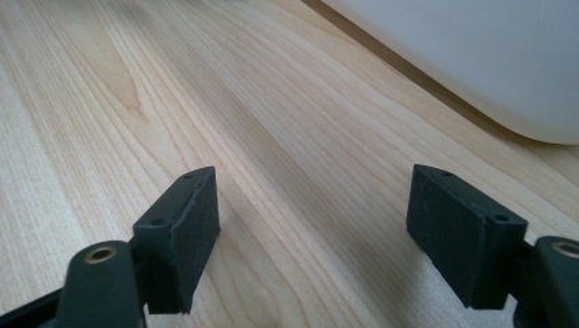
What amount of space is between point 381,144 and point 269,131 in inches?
1.84

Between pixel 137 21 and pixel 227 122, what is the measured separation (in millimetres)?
92

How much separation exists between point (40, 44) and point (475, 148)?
0.217 metres

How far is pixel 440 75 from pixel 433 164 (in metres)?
0.038

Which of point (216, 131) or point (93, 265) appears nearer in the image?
point (93, 265)

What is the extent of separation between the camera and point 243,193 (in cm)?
11.1

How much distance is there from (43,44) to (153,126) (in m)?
0.088

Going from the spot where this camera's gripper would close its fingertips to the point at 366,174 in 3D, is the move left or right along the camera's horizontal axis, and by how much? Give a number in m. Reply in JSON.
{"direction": "right", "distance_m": 0.021}

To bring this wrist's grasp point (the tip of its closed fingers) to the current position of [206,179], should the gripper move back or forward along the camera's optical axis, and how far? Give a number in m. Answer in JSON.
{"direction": "back", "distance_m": 0.031}

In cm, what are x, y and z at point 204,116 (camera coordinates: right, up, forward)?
(-3.7, 2.1, 13.0)

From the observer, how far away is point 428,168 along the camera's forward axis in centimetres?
8.7

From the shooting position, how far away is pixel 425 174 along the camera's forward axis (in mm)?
84

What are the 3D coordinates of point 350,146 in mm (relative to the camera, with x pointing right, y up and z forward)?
(25, 7, 122)

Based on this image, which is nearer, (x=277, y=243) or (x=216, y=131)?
(x=277, y=243)

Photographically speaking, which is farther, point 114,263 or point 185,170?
point 185,170

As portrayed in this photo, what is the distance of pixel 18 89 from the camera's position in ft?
0.453

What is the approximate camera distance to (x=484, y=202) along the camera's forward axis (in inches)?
2.72

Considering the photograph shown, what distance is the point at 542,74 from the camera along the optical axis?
9.4 centimetres

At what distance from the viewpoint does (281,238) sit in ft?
0.337

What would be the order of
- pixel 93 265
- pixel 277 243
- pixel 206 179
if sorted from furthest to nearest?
pixel 277 243 > pixel 206 179 > pixel 93 265

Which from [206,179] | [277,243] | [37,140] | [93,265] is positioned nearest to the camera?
[93,265]

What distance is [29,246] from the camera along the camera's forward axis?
0.101m

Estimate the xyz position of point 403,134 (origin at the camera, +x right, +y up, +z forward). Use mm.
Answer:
(48, 12, 125)

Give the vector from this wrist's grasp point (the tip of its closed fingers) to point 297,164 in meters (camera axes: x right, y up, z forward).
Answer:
(-0.006, 0.006, 0.005)

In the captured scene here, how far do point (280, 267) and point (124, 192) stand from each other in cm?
6.5

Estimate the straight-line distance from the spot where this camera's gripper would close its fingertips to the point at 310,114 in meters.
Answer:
0.034

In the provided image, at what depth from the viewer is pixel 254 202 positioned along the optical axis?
4.31 inches
